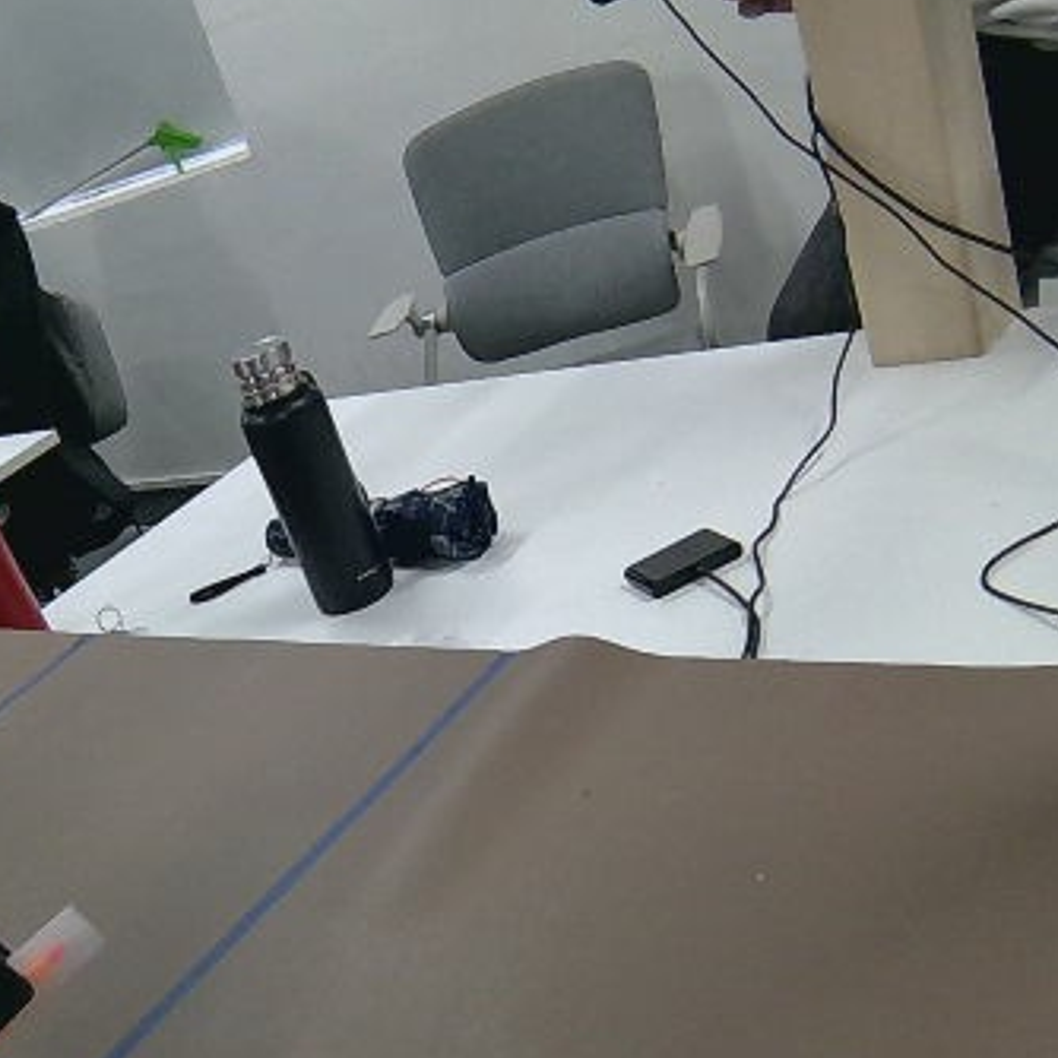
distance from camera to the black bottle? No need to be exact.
108 cm

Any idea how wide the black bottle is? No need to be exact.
6 cm

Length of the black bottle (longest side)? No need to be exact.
21 cm

